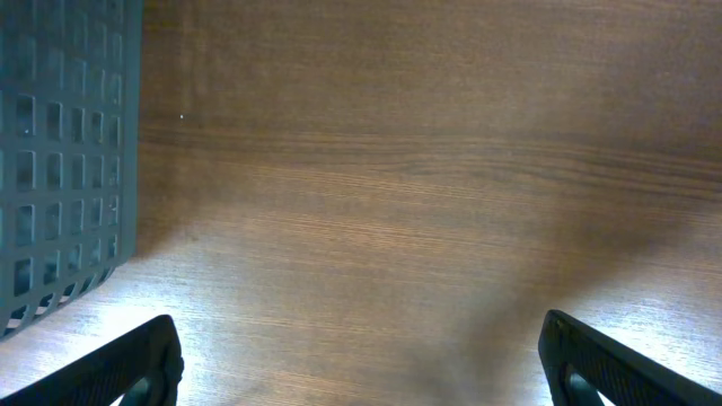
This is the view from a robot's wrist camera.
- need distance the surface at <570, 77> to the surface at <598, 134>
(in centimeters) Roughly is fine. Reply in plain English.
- The surface at <570, 77> and the surface at <598, 134> sit about 6 cm from each other.
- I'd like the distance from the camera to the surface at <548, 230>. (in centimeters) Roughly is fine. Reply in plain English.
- The camera is separated from the surface at <548, 230> by 36 cm.
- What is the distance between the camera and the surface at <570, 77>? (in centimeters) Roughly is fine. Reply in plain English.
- The range from the camera to the surface at <570, 77> is 35 cm.
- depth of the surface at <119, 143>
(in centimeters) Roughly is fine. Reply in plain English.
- The z-distance from the camera to the surface at <119, 143> is 34 cm.
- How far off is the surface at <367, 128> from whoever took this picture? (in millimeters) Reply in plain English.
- The surface at <367, 128> sits 367 mm from the camera.
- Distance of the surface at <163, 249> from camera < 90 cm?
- yes
